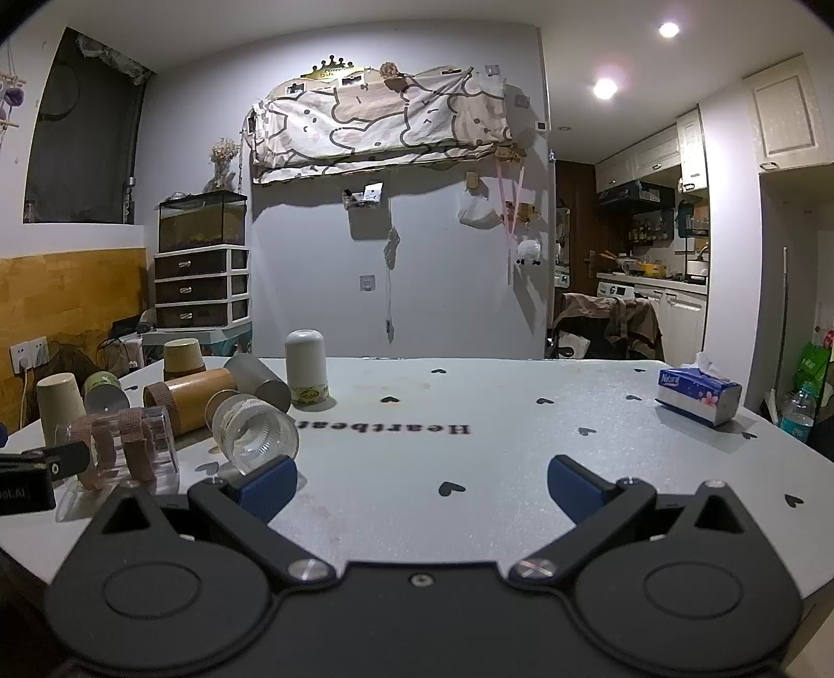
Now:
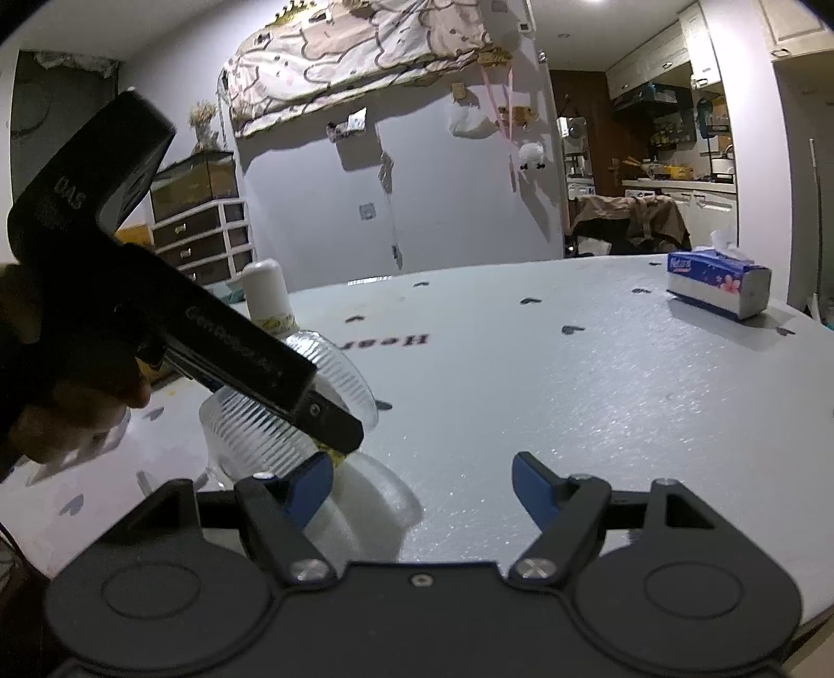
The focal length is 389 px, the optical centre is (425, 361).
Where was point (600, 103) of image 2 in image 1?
[583, 192]
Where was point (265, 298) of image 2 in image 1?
[307, 367]
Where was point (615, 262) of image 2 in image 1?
[606, 366]
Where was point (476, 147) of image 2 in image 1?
[479, 237]
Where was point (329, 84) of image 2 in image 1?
[353, 150]
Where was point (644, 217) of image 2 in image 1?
[622, 318]
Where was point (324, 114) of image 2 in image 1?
[343, 179]
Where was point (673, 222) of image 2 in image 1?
[648, 324]
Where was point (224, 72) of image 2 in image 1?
[253, 113]
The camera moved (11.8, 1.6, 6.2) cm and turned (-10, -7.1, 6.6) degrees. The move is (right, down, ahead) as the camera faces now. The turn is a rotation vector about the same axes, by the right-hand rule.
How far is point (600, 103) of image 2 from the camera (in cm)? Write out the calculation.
In image 1: (583, 192)
Lens distortion: too large to triangulate
Depth by eye ≈ 266.9 cm
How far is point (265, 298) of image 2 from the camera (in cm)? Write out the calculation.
In image 1: (307, 367)
Lens distortion: too large to triangulate
Depth by eye ≈ 50.7 cm
